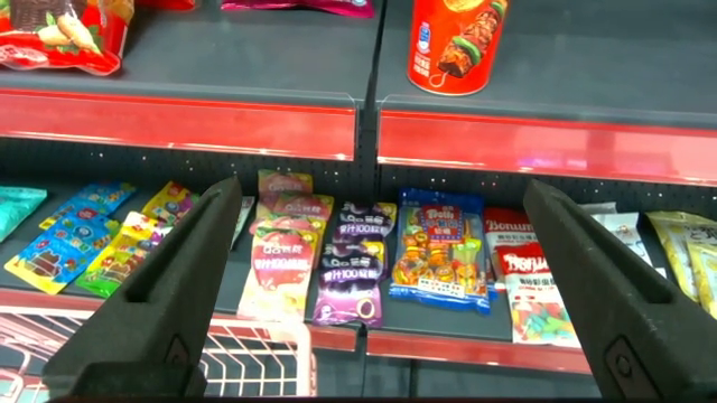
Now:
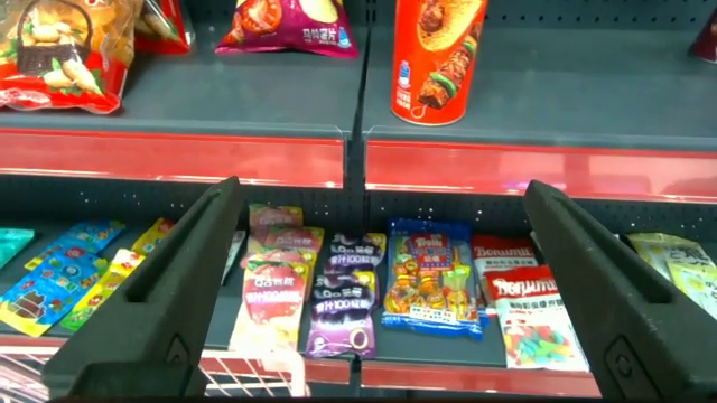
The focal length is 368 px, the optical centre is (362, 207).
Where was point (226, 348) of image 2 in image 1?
[235, 313]
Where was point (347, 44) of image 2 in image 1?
[363, 2]
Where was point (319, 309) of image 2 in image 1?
[327, 278]
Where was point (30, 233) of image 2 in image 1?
[43, 193]
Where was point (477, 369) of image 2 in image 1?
[482, 343]
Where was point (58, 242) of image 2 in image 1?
[70, 203]
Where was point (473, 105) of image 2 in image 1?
[497, 74]
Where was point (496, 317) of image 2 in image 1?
[505, 292]
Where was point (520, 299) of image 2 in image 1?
[530, 275]
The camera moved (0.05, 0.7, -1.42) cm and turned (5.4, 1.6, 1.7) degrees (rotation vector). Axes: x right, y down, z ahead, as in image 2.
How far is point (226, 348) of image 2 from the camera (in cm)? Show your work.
Same point in image 1: (235, 313)
Lens distortion: small
With the camera's turn undone = (235, 313) rotated by (-5.4, -1.6, -1.7) degrees = (223, 357)
Parallax in y = 357 - 348 = 9 px, too small to triangulate
Depth by eye: about 58.5 cm
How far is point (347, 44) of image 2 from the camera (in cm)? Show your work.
Same point in image 1: (363, 2)
Lens distortion: small
With the camera's turn undone = (363, 2) rotated by (-5.4, -1.6, -1.7) degrees = (348, 45)
Parallax in x = 348 - 347 = 1 px, too small to triangulate
Depth by eye: about 42.1 cm
